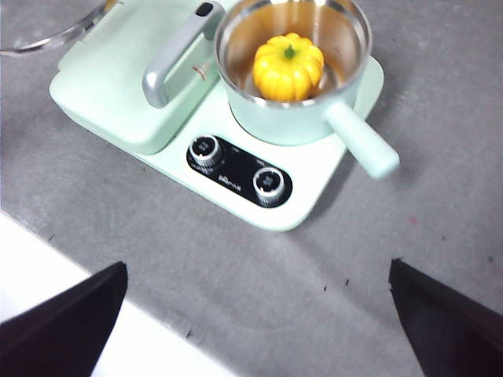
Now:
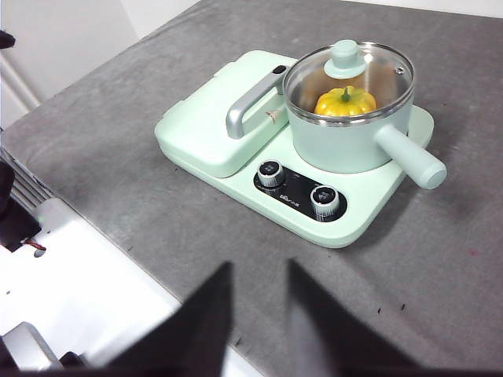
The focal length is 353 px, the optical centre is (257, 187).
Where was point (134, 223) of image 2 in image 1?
[49, 205]
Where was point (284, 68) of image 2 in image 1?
[211, 8]
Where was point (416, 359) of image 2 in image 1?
[359, 333]
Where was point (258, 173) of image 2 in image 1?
[190, 150]
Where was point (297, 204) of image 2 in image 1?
[239, 187]
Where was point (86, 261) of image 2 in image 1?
[2, 257]
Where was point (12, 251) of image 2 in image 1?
out of view
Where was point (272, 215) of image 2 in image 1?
[212, 199]
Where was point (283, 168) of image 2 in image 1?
[220, 143]
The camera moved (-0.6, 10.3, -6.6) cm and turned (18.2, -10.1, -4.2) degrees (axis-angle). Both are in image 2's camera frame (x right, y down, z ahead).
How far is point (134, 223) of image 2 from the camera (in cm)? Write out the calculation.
In image 1: (49, 205)
Lens distortion: small
Without the rotation = (49, 205) rotated by (-18.2, 10.1, 4.2) degrees = (112, 304)
Disparity in y = 304 - 223 = 81 px
Pixels from centre = 304 - 187 = 117 px
Depth = (focal length × move down - pixels from centre × move ahead) / disparity = (353 × 10.3 - 117 × (-6.6)) / 81 = (3635.9 - (-772.2)) / 81 = 4408.1 / 81 = 54.4 cm
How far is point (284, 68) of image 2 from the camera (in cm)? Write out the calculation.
In image 1: (211, 8)
Lens distortion: small
Without the rotation = (211, 8) rotated by (-18.2, 10.1, 4.2) degrees = (283, 133)
Disparity in y = 133 - 68 = 65 px
Pixels from centre = 133 - 187 = -54 px
Depth = (focal length × move down - pixels from centre × move ahead) / disparity = (353 × 10.3 - (-54) × (-6.6)) / 65 = (3635.9 - 356.4) / 65 = 3279.5 / 65 = 50.5 cm
